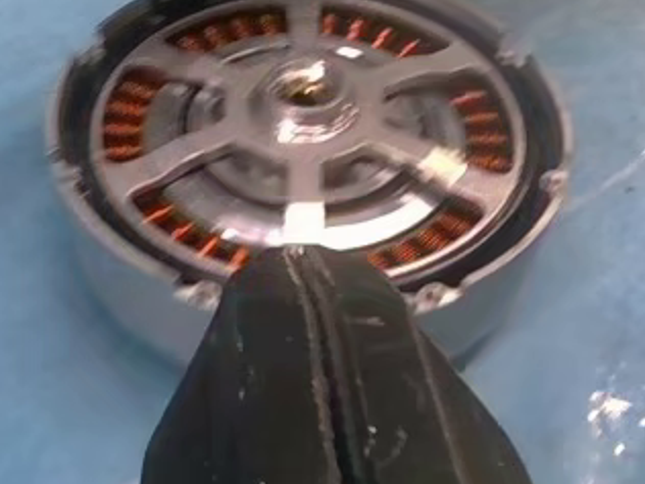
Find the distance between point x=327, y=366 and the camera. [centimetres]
7.4
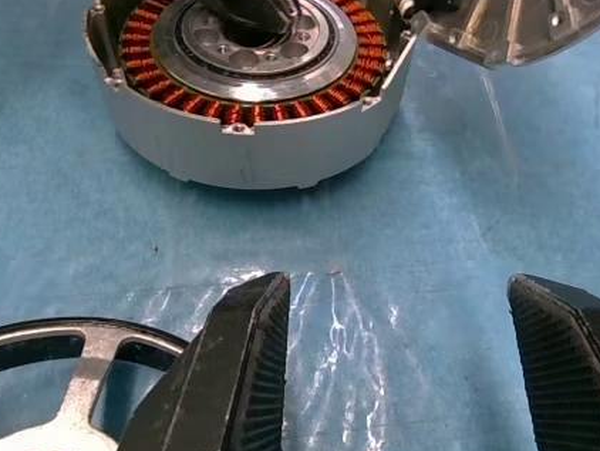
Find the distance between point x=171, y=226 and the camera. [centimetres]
16.0
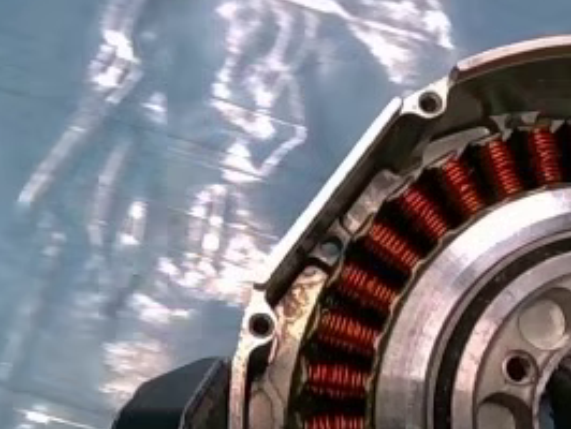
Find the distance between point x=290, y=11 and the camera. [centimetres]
14.4
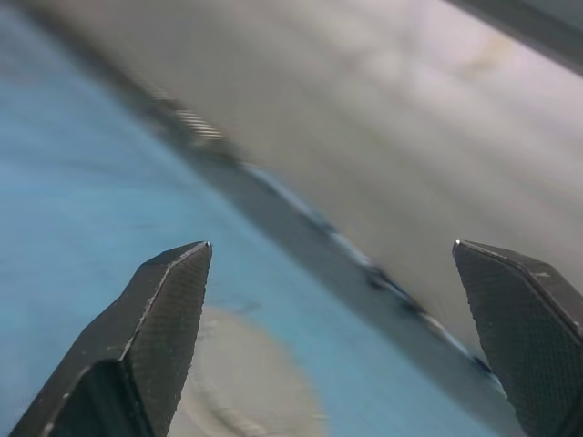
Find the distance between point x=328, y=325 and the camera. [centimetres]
36.9
